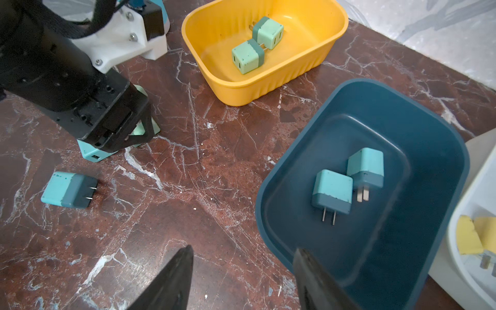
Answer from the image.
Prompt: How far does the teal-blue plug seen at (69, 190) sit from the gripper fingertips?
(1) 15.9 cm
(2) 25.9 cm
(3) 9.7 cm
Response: 2

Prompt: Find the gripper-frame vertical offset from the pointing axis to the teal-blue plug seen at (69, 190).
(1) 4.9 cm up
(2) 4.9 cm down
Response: 2

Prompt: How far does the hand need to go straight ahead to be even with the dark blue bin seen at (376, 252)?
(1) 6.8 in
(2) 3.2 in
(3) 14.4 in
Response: 2

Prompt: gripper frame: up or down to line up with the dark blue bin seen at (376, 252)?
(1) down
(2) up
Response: 1

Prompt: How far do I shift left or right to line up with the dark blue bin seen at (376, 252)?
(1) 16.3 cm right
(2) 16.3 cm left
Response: 1

